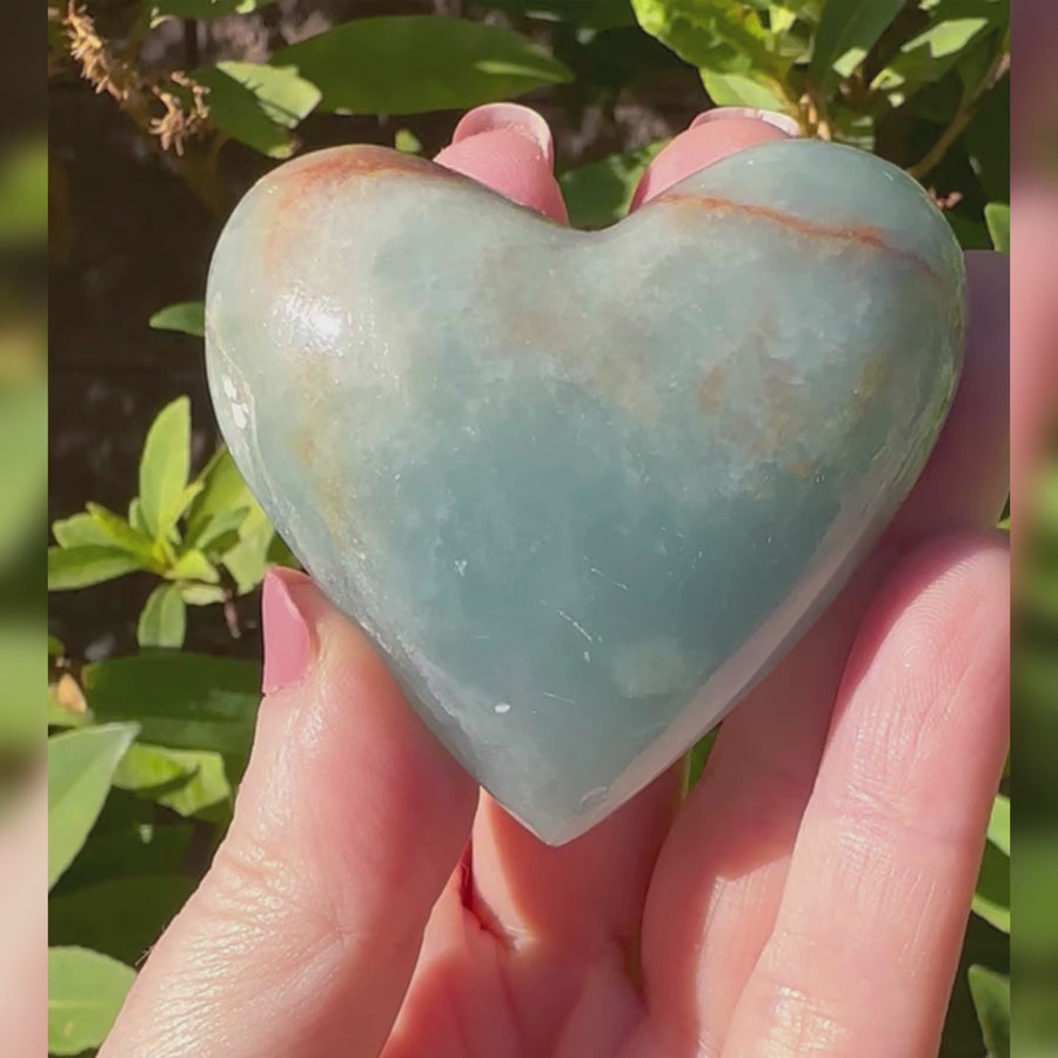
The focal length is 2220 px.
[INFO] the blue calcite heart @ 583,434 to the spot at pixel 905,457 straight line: 37 mm
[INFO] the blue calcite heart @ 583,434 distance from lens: 248 mm
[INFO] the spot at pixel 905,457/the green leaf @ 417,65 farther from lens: the green leaf @ 417,65
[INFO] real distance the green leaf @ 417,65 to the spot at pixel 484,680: 132 mm
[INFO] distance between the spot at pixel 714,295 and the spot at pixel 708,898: 81 mm
